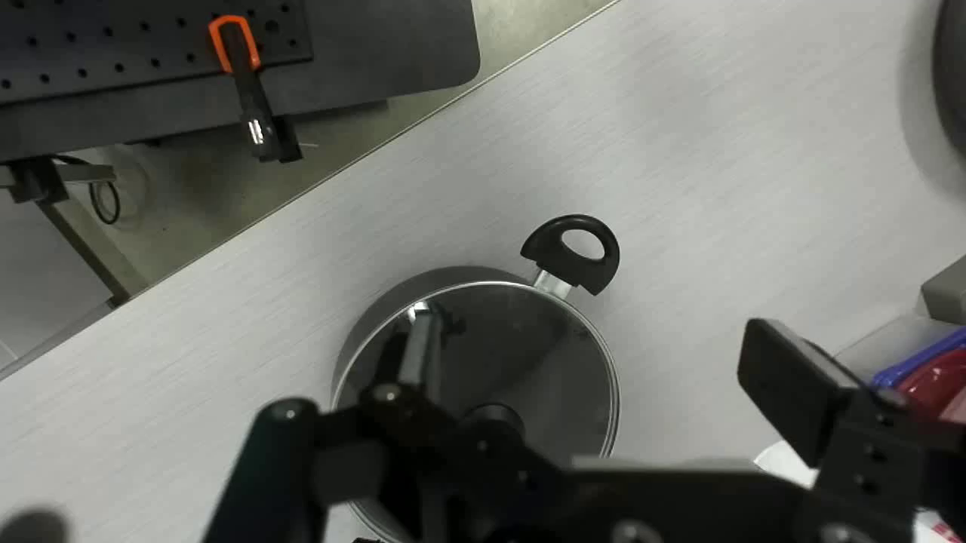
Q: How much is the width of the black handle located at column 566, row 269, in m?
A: 0.074m.
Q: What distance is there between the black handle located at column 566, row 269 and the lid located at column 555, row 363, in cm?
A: 8.1cm.
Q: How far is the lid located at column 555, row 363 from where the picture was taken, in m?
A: 0.465m.
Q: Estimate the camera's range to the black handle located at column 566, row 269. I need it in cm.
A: 44.4cm.
